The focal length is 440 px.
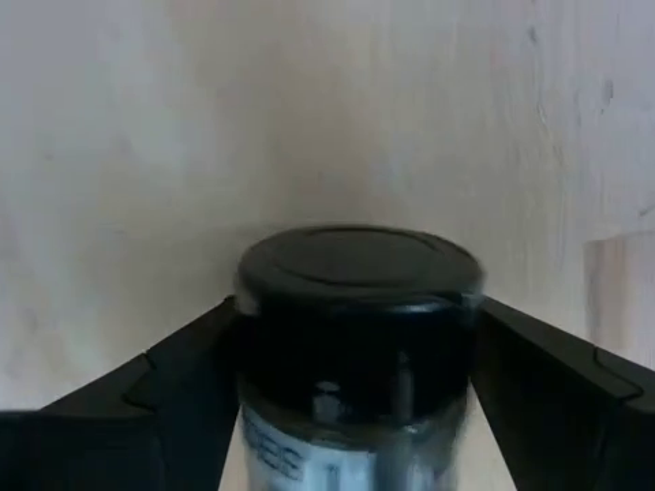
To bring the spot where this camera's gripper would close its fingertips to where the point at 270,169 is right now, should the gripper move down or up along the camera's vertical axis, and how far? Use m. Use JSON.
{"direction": "up", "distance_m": 0.035}

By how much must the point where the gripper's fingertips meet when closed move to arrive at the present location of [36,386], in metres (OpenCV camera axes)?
(-0.084, 0.018, 0.003)

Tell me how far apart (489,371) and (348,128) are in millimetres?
62

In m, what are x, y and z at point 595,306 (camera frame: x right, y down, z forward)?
(0.068, 0.015, 0.112)

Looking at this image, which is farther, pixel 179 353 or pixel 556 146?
pixel 556 146

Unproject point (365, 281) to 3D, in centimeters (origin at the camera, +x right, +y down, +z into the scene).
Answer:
(0.7, 0.7, 8.1)

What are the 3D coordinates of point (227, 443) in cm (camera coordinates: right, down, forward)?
(-2.0, 4.0, 8.8)

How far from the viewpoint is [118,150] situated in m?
0.096

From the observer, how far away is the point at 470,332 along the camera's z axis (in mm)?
87

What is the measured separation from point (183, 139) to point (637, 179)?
104mm

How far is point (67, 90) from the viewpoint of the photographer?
0.092m

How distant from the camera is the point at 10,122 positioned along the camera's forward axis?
0.093m

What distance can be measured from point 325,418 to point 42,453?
0.045 m

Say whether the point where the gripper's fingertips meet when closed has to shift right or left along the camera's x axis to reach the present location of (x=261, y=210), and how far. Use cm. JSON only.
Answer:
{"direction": "left", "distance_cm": 2.4}

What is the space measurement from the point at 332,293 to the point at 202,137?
1.86 inches

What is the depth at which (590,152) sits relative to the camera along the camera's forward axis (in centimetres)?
10.1

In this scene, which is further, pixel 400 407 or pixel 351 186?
pixel 351 186

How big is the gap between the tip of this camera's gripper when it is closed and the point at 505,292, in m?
0.036

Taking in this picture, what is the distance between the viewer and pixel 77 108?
0.306 feet

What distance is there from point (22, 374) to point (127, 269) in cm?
4.2

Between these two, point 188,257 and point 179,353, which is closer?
point 179,353

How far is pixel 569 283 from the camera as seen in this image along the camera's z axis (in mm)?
110

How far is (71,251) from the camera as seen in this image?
102 millimetres

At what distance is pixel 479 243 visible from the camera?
0.348 ft

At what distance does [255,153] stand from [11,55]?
0.054 meters
